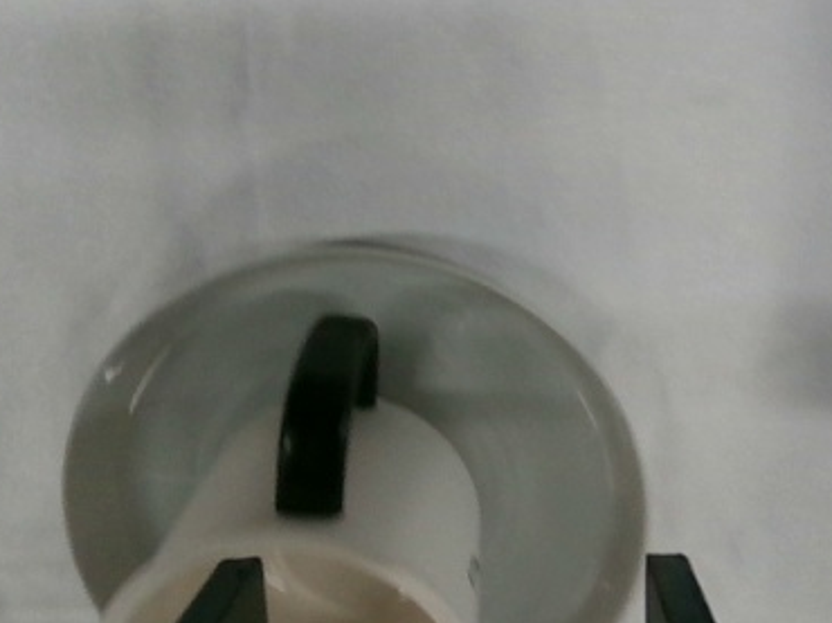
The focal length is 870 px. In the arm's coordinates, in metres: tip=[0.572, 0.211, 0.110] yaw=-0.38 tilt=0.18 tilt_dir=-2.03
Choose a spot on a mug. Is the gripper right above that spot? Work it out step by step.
Mug: pixel (396, 502)
Going straight down, the gripper lands at: (476, 368)
Error right in the image ≈ -0.020 m
Error up in the image ≈ -0.021 m
Image right, in the arm's axes = (cos(yaw), sin(yaw)) = (cos(-0.38), sin(-0.38)) = (0.929, -0.371)
Image up, in the arm's axes = (-sin(yaw), cos(yaw)) = (0.371, 0.929)
Move = error right * image right + error up * image up = -0.020 * (0.929, -0.371) + (-0.021) * (0.371, 0.929) = (-0.026, -0.012) m
New position = tip + move = (0.572, 0.211) + (-0.026, -0.012) = (0.546, 0.199) m
Length of the move = sqrt((-0.026)^2 + (-0.012)^2) = 0.029 m
Lined up (within 0.02 m)? 0.029 >= 0.02, so no
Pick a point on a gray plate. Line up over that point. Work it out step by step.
Gray plate: pixel (549, 428)
Going straight down, the gripper lands at: (476, 368)
Error right in the image ≈ 0.022 m
Error up in the image ≈ -0.020 m
Image right, in the arm's axes = (cos(yaw), sin(yaw)) = (cos(-0.38), sin(-0.38)) = (0.929, -0.371)
Image up, in the arm's axes = (-sin(yaw), cos(yaw)) = (0.371, 0.929)
Move = error right * image right + error up * image up = 0.022 * (0.929, -0.371) + (-0.020) * (0.371, 0.929) = (0.013, -0.027) m
New position = tip + move = (0.572, 0.211) + (0.013, -0.027) = (0.585, 0.184) m
Length of the move = sqrt(0.013^2 + (-0.027)^2) = 0.030 m
Lined up before the move (within 0.02 m)? 0.030 >= 0.02, so no
